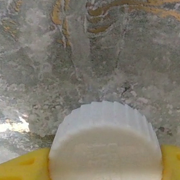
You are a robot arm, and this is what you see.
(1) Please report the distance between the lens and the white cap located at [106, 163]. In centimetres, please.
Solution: 8.4 centimetres
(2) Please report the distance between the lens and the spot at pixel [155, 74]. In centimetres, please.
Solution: 8.6 centimetres
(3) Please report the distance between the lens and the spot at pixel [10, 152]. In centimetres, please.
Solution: 10.6 centimetres
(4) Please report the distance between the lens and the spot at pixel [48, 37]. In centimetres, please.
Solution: 8.4 centimetres
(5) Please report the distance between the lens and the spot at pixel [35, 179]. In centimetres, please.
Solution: 7.2 centimetres
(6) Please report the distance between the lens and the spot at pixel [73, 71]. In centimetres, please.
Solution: 8.8 centimetres
